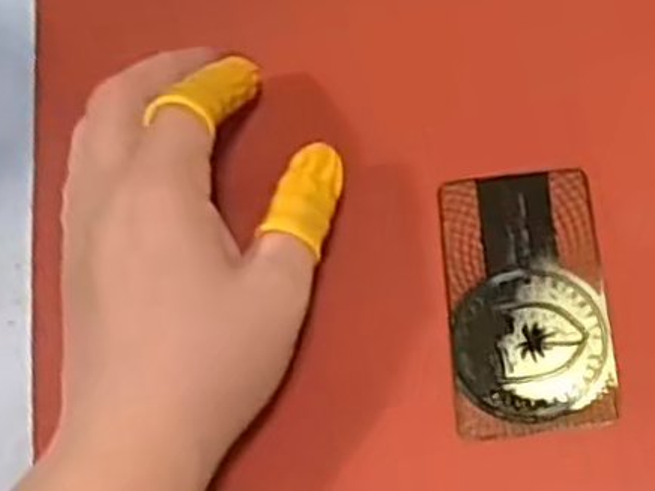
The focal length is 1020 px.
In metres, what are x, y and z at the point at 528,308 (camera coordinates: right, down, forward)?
(0.063, 0.020, 0.311)

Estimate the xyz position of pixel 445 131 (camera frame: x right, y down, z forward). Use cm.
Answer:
(4.1, -3.8, 34.2)

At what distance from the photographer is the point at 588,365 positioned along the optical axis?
0.299 m

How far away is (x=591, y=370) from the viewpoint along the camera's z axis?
299mm

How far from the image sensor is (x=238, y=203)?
33.2 centimetres

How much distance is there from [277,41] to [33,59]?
0.088 metres

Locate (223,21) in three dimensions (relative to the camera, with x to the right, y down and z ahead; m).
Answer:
(-0.033, -0.077, 0.375)

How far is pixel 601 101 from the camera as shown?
1.122 ft

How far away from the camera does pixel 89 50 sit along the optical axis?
0.378 meters

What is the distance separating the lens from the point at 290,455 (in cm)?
30.2

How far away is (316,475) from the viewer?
0.974ft

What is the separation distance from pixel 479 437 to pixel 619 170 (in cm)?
9.9

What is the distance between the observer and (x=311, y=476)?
0.297 m

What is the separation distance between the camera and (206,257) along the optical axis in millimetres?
285

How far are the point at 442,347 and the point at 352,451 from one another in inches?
1.64
